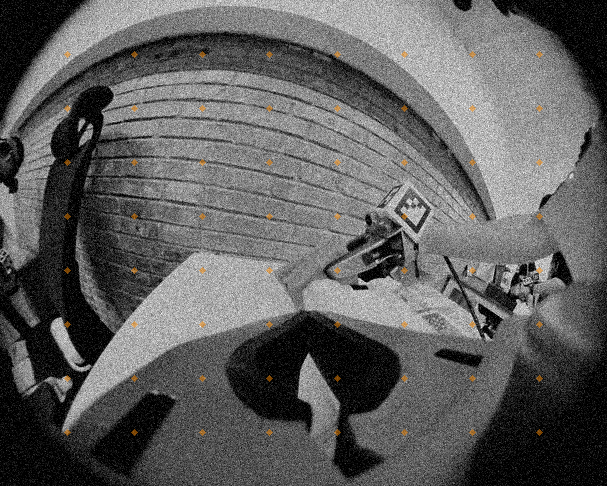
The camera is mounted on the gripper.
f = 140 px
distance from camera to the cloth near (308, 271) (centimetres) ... 21.8
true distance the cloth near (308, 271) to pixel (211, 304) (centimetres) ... 17.8
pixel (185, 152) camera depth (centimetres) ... 27.7
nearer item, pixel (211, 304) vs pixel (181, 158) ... pixel (211, 304)
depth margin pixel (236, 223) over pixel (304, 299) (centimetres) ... 16.9
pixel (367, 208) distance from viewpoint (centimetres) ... 46.1
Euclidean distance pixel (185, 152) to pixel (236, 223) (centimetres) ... 24.5
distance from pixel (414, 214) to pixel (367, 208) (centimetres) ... 30.3
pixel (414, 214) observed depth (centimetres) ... 17.3
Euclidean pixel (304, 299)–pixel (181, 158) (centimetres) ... 45.5
